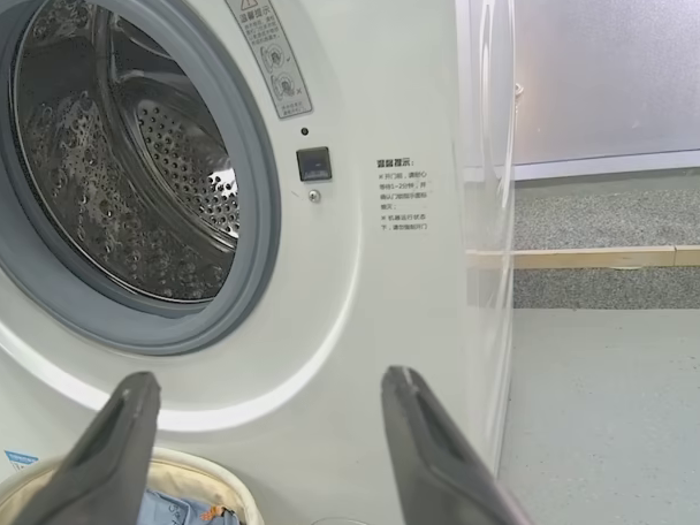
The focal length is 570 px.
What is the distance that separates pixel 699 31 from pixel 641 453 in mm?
825

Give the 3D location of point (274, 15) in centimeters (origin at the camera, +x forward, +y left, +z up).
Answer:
(34.8, 4.6, 14.8)

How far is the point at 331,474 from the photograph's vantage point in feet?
1.617

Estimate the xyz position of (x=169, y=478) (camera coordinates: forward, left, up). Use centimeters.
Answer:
(52.8, 17.8, -21.4)

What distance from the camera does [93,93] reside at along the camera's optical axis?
0.702 m

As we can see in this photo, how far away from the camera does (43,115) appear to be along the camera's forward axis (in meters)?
0.570

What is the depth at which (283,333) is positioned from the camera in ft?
1.511

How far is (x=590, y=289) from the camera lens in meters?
1.039

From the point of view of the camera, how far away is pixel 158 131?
751 millimetres

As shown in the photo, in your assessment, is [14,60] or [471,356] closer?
[471,356]

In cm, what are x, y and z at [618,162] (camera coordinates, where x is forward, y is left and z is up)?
(124.5, -53.8, 19.9)

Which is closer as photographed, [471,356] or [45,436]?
[471,356]

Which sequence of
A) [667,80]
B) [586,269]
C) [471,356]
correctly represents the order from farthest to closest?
[667,80]
[586,269]
[471,356]

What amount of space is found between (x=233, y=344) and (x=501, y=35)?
366 millimetres

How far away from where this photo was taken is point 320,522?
0.529 m

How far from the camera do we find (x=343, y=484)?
49.4cm

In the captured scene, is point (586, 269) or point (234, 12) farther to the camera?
point (586, 269)

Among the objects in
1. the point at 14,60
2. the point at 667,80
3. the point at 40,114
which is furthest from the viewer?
the point at 667,80

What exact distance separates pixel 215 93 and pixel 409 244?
0.529 feet

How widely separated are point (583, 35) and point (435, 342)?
101.6 cm

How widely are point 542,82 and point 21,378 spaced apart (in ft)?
3.701

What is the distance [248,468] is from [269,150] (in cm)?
30.7

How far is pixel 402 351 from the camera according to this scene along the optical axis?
16.21 inches
